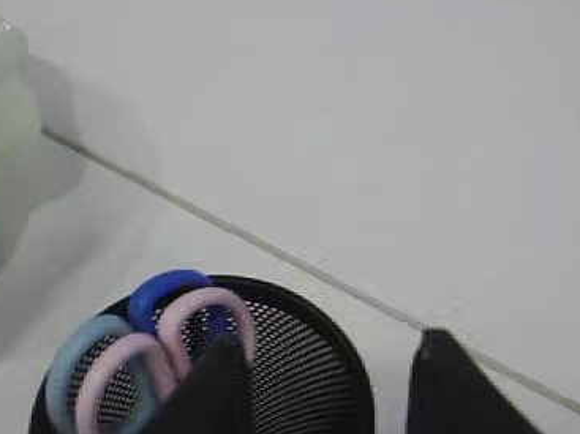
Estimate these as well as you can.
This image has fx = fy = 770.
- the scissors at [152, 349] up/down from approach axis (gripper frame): 3.9 centimetres down
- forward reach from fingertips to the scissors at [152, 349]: 5.6 centimetres
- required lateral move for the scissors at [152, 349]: left
